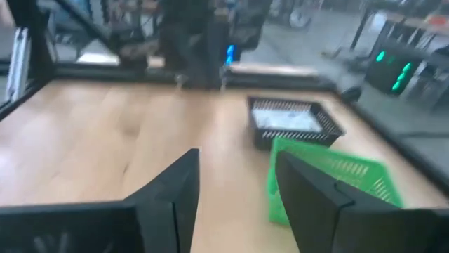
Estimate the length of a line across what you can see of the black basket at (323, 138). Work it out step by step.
Physical span ≈ 15.2 cm
Opposite edges: (250, 123), (335, 123)
Span in the image = 335 - 250 = 85 px
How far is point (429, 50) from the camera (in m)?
2.896
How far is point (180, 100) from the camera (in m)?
0.512
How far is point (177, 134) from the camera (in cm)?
40.8
